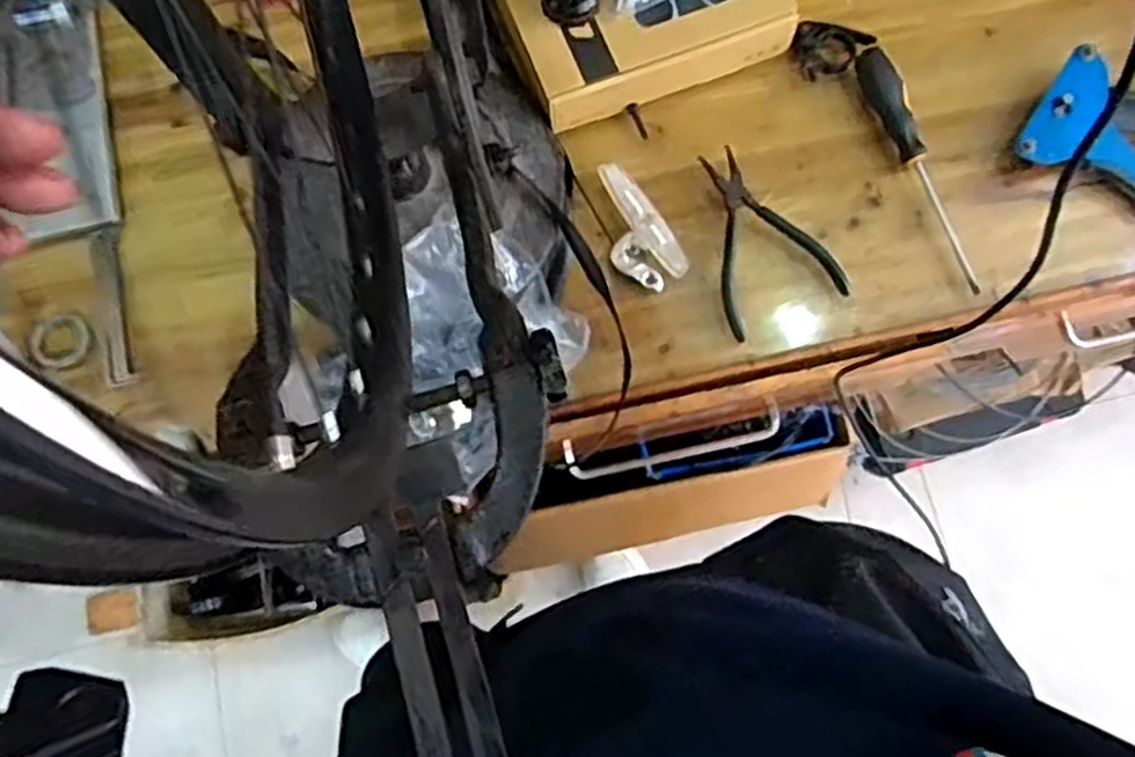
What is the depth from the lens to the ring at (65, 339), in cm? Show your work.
Opposite edges: (28, 342), (94, 342)
Physical span across the view ≈ 5.2 cm
Apparent span = 94 - 28 = 66 px
Focal length ≈ 850 px
Distance = focal length * physical span / apparent span = 850 * 5.2 / 66 = 67.0 cm
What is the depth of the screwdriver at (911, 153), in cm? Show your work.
Opposite edges: (872, 41), (975, 295)
Physical span across the view ≈ 22.7 cm
Apparent span = sqrt((975 - 872)^2 + (295 - 41)^2) = 274 px
Distance = focal length * physical span / apparent span = 850 * 22.7 / 274 = 70.4 cm
